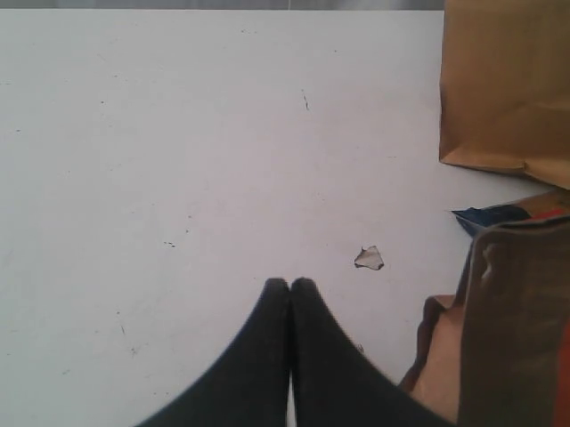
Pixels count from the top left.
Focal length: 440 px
Input: Would a sideways shift to the camera's left take the gripper toward or away from the brown pouch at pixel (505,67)?
A) away from
B) toward
Output: A
Input: If the brown pouch must end up exactly halfway across the photo, which way does it travel, right or left?
A) left
B) right
Output: A
